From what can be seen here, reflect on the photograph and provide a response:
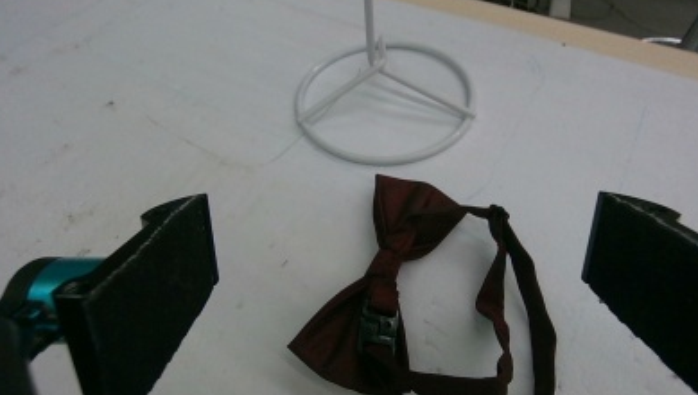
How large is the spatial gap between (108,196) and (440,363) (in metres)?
0.235

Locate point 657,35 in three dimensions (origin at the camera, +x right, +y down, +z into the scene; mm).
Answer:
(1114, -587, 1366)

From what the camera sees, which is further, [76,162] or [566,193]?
[76,162]

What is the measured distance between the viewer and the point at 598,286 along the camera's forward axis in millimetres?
88

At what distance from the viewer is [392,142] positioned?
273mm

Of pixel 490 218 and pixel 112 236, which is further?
pixel 112 236

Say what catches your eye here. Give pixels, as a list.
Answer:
- bow tie [384, 280]

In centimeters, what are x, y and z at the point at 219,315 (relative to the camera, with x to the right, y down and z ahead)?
(-6.9, 6.3, 21.1)

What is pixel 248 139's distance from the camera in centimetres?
28.7

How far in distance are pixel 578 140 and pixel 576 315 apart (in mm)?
125

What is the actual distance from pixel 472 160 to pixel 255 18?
0.263m

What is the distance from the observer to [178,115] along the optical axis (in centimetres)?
30.7

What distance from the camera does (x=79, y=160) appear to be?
0.944ft

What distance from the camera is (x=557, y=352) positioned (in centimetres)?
18.5

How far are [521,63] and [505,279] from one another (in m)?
0.193

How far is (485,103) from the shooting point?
288 millimetres

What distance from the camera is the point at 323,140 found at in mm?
274

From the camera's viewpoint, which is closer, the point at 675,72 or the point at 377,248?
the point at 377,248
